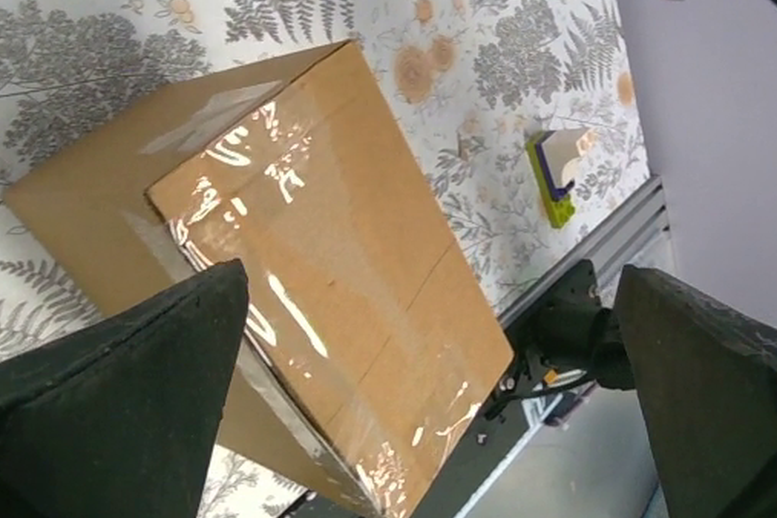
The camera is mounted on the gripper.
Input: Which direction, left or right, aligns the end effector with the box at 253,167?
Output: left
Input: Compute the distance along the gripper's forward axis from the finger tips to the box at 253,167. Give it in inches. Number only.
Output: 3.2
